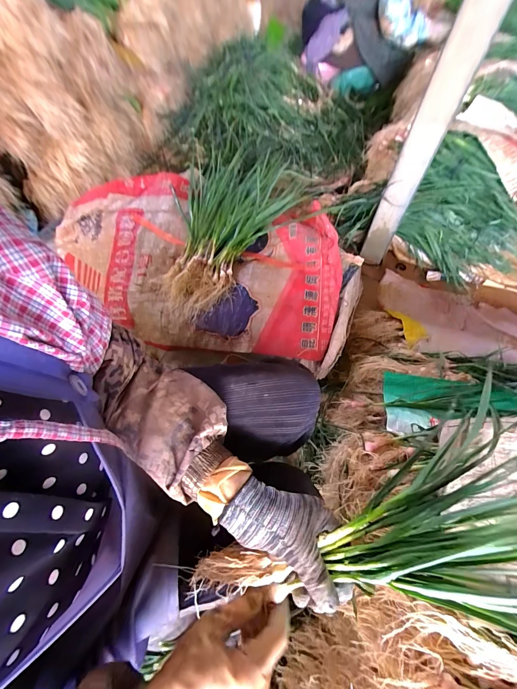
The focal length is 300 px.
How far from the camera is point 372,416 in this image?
70.2 cm

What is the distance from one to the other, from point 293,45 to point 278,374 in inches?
92.23

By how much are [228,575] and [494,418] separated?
0.419 meters

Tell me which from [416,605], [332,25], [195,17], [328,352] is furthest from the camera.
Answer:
[332,25]

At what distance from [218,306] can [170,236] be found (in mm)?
240

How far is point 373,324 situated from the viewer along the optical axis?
3.032ft

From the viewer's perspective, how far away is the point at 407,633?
32.0cm

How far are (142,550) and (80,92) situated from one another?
4.534ft

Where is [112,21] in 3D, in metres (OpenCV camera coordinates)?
(-0.526, -1.164, 1.072)

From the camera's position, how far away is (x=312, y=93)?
146.9 cm

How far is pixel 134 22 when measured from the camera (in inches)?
42.26

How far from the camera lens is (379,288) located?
1045mm

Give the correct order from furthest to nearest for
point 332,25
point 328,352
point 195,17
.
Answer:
point 332,25 > point 195,17 > point 328,352

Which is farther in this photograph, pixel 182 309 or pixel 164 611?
pixel 182 309

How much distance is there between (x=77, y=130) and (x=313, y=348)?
44.33 inches

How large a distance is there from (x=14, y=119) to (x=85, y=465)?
1.174m

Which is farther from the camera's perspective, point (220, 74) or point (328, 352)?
point (220, 74)

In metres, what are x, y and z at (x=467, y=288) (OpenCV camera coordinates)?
(0.715, -0.190, 1.017)

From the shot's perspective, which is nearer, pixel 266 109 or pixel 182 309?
pixel 182 309

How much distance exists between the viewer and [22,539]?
182mm

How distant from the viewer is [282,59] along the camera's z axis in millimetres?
1312

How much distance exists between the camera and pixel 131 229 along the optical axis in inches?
32.81

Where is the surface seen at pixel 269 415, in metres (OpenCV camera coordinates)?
(0.013, 0.083, 0.345)
